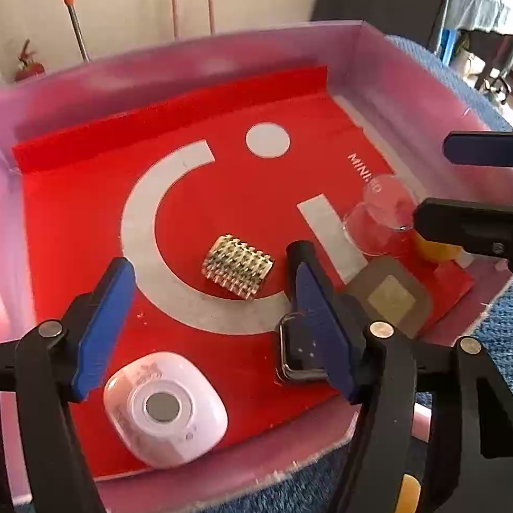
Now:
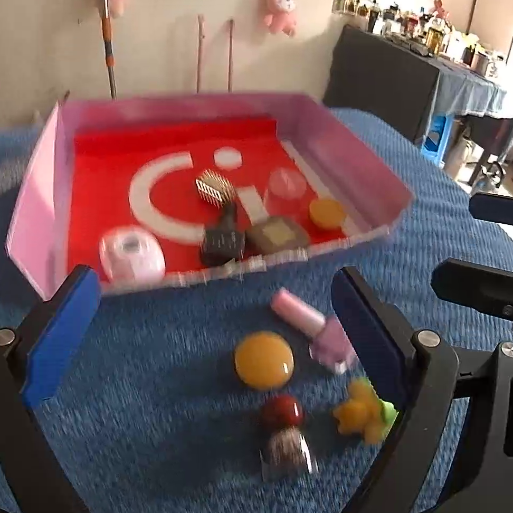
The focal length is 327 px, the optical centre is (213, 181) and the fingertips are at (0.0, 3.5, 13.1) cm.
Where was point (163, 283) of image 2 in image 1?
[244, 491]
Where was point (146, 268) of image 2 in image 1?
[201, 444]
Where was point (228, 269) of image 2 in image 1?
[347, 428]
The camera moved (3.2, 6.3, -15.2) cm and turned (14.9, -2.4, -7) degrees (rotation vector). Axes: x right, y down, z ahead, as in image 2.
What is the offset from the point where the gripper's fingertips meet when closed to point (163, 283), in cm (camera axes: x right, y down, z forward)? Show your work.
Same point in image 1: (244, 491)
Lens distortion: too large to triangulate
Depth ~ 19.6 cm
Right of the camera ~ -3.1 cm
Down from the camera ~ 6.4 cm
From the fingertips = (right, down, depth) - fingertips = (-3.1, 6.4, 19.6) - (0.0, 3.5, 13.1) = (-3.1, 2.9, 6.5) cm
Is that point where the fingertips would close? no
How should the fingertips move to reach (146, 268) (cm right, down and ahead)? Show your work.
Same point in image 1: (201, 444)
Lens distortion: too large to triangulate
Depth ~ 22.1 cm
Right of the camera ~ -4.7 cm
Down from the camera ~ 6.1 cm
From the fingertips = (right, down, depth) - fingertips = (-4.7, 6.1, 22.1) - (0.0, 3.5, 13.1) = (-4.7, 2.6, 9.0) cm
Is that point where the fingertips would close? no
